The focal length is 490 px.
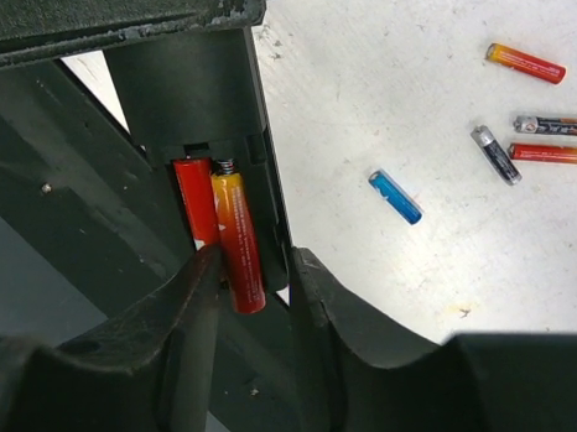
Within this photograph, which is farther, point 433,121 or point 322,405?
point 433,121

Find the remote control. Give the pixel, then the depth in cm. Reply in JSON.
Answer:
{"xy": [204, 97], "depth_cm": 11.9}

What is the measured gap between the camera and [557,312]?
365mm

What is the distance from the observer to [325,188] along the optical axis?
337 millimetres

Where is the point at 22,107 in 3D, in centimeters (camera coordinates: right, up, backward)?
(-18.7, 7.7, -32.9)

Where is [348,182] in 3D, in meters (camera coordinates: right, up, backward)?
(0.040, 0.023, -0.333)

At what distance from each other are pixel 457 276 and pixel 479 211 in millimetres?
54

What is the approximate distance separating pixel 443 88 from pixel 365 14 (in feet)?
0.214

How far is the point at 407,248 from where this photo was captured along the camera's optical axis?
352 mm

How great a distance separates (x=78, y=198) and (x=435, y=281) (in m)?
0.272

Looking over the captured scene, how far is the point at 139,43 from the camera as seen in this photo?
11.4 cm

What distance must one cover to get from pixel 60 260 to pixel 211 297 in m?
0.318

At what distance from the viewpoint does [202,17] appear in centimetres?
10.3

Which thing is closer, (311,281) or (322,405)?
(322,405)

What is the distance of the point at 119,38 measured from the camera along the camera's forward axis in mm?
104

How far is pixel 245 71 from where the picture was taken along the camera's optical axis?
0.385ft

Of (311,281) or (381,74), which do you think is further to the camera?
(381,74)

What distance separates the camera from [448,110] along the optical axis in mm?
302
